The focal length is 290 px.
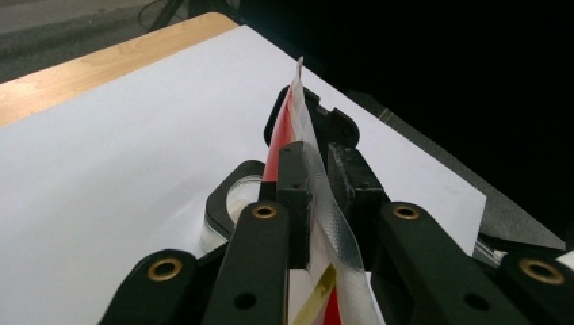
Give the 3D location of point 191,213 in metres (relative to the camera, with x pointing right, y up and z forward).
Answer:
(-0.100, -0.053, 0.308)

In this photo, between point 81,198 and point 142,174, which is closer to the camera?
point 81,198

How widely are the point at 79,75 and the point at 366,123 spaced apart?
41.4 cm

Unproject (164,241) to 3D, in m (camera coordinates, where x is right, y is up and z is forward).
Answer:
(-0.119, -0.077, 0.284)

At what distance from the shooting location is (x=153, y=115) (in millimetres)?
363

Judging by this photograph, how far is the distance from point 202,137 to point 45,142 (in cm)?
16.0

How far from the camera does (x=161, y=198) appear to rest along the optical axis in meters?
0.31

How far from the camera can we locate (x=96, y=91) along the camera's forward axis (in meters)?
0.36

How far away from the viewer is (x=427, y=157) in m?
0.47

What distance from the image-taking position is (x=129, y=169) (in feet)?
1.03

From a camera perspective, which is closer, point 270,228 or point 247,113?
point 270,228

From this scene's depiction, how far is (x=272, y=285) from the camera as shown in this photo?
0.179ft

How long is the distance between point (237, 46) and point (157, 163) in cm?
25.6

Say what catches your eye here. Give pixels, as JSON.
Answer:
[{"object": "red-and-white foil packet", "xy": [302, 115]}]

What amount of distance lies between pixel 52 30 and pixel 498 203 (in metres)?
2.20

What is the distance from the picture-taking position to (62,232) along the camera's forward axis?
0.26m

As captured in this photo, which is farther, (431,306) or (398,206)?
(398,206)

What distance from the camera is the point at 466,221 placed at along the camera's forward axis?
417 millimetres
